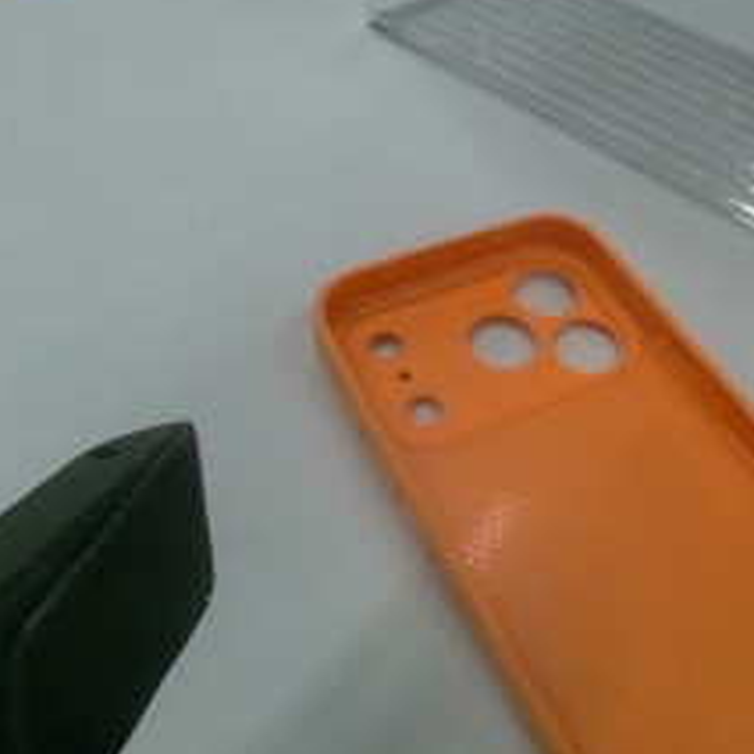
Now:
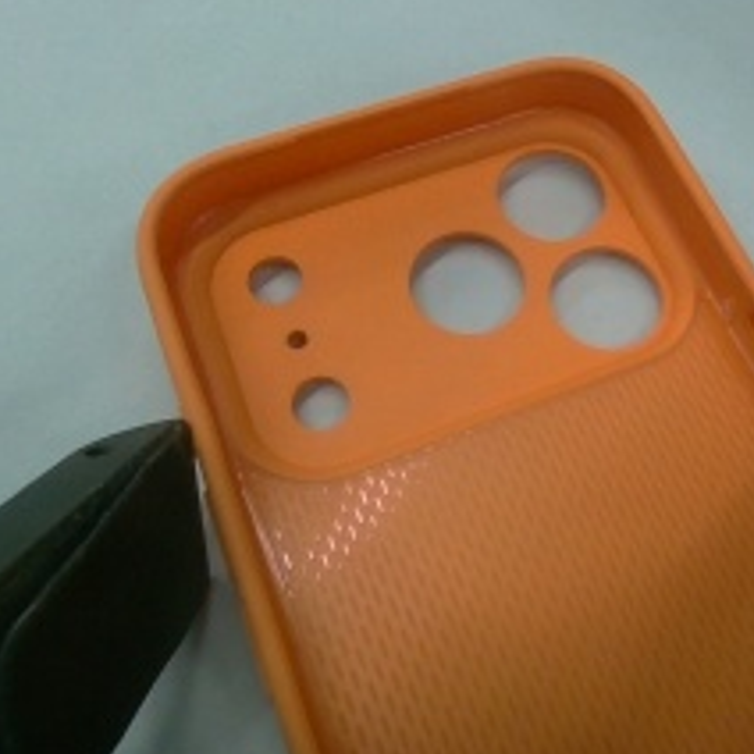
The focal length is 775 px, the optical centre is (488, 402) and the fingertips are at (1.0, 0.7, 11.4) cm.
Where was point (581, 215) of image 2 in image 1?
[564, 302]
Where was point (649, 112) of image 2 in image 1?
[601, 241]
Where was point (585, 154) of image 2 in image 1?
[562, 269]
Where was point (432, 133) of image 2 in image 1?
[468, 260]
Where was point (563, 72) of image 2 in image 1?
[547, 222]
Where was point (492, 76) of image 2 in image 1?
[506, 224]
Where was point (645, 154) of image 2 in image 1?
[600, 266]
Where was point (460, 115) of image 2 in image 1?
[488, 247]
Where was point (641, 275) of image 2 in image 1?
[605, 334]
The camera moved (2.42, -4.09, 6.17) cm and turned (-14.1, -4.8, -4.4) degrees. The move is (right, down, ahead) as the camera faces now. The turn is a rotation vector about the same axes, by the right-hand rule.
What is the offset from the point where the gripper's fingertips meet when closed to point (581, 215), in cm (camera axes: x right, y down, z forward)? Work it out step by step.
In image 1: (564, 302)
Lens distortion: small
Without the rotation = (564, 302) rotated by (14.1, 4.8, 4.4) degrees = (653, 104)
Disparity in y = 104 - 215 = -111 px
Pixels from centre = 104 - 402 = -298 px
Depth = (focal length * move down - pixels from centre * move ahead) / disparity = (775 * (-4.09) - (-298) * 6.17) / (-111) = (-3169.75 - (-1838.66)) / (-111) = -1331.09 / (-111) = 12.0 cm
Right of the camera = (x - centre x) * depth / focal length = (581 - 488) * 12.0 / 775 = 1.4 cm
Down from the camera = (y - centre y) * depth / focal length = (215 - 402) * 12.0 / 775 = -2.9 cm
From the fingertips = (right, down, depth) - fingertips = (1.4, -2.9, 12.0) - (1.0, 0.7, 11.4) = (0.4, -3.6, 0.6) cm
Is that point where the fingertips would close? no
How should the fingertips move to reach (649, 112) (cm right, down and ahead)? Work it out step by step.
In image 1: (601, 241)
Lens distortion: small
Without the rotation = (601, 241) rotated by (14.1, 4.8, 4.4) degrees = (703, 35)
Disparity in y = 35 - 112 = -77 px
Pixels from centre = 35 - 402 = -367 px
Depth = (focal length * move down - pixels from centre * move ahead) / disparity = (775 * (-4.09) - (-367) * 6.17) / (-77) = (-3169.75 - (-2264.39)) / (-77) = -905.36 / (-77) = 11.8 cm
Right of the camera = (x - centre x) * depth / focal length = (649 - 488) * 11.8 / 775 = 2.5 cm
Down from the camera = (y - centre y) * depth / focal length = (112 - 402) * 11.8 / 775 = -4.4 cm
From the fingertips = (right, down, depth) - fingertips = (2.5, -4.4, 11.8) - (1.0, 0.7, 11.4) = (1.5, -5.1, 0.4) cm
Is that point where the fingertips would close? no
